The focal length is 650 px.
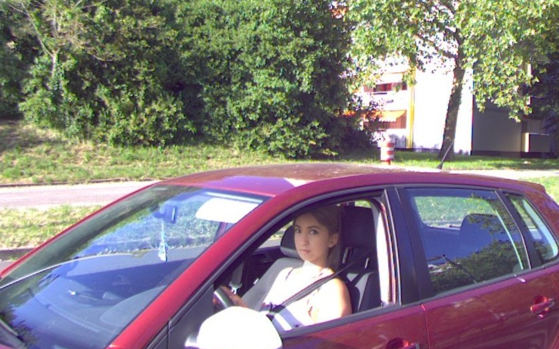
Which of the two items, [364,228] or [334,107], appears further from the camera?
[334,107]

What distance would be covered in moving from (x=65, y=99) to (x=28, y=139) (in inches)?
67.3

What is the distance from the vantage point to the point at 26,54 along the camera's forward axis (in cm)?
2077

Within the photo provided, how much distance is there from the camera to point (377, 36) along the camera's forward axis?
20.9 meters

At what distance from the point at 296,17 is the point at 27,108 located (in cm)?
927

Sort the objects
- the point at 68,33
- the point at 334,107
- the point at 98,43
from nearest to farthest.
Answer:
the point at 68,33
the point at 98,43
the point at 334,107

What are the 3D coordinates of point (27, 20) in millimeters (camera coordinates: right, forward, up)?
(-7599, 20352, 4520)

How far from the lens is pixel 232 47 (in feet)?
73.5

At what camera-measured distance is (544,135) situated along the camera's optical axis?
4928 centimetres

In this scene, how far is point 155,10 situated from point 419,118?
27630 millimetres

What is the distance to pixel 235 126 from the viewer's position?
22.4 metres

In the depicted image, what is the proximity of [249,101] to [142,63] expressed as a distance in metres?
3.56

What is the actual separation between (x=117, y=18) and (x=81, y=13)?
1.11 meters

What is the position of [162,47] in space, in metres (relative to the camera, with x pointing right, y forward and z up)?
(-3.85, 21.90, 4.04)

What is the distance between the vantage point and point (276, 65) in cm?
2261

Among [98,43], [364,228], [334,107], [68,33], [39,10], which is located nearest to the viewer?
[364,228]

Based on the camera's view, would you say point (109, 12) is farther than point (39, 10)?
No

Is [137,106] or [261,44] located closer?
[137,106]

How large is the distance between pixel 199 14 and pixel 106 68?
4165 mm

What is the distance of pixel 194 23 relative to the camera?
76.3 feet

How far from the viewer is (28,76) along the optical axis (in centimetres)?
1966

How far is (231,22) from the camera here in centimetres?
2314

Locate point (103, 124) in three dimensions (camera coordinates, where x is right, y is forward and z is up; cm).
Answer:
(-522, 1991, 146)
